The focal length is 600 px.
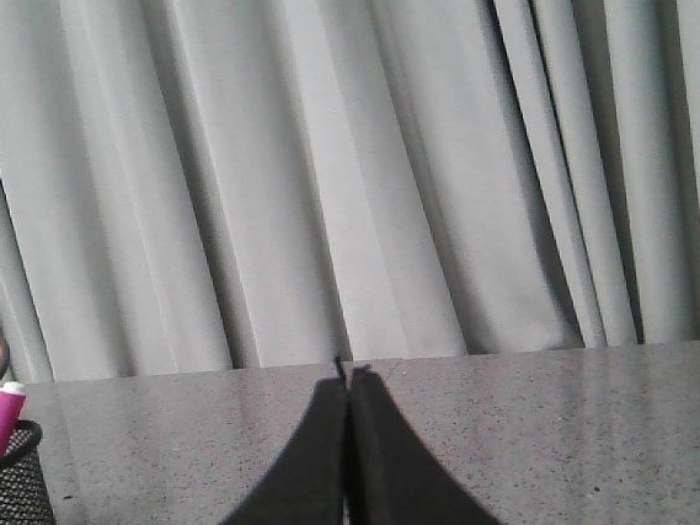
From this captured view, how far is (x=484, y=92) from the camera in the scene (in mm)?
591

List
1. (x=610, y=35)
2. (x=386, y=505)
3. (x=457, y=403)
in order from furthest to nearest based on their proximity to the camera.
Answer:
(x=610, y=35) → (x=457, y=403) → (x=386, y=505)

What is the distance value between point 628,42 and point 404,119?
22.0 centimetres

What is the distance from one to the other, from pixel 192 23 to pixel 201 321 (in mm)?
333

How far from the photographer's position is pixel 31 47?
0.735 metres

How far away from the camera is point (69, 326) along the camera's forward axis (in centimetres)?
78.7

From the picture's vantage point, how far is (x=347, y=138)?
1.999ft

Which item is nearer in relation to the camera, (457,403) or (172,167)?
(457,403)

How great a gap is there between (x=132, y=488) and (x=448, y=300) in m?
0.343

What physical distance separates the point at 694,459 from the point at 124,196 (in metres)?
0.667

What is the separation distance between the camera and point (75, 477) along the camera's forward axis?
0.502m

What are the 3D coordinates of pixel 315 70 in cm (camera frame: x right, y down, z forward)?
(-3.5, -19.6, 61.5)

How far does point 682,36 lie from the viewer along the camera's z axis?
0.522m

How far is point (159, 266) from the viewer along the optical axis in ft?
2.345

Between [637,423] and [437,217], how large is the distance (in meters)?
0.295

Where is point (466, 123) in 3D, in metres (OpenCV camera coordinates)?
(0.118, -0.140, 0.607)

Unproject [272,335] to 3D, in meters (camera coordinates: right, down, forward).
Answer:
(-0.090, 0.084, 0.699)

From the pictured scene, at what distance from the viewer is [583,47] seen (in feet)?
1.849

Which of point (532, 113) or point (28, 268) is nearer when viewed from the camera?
point (532, 113)

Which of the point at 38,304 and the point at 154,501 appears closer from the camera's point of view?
the point at 154,501

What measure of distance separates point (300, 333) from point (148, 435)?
7.79 inches

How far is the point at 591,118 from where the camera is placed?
559 millimetres

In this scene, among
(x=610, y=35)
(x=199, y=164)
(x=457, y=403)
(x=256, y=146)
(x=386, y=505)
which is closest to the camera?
(x=386, y=505)
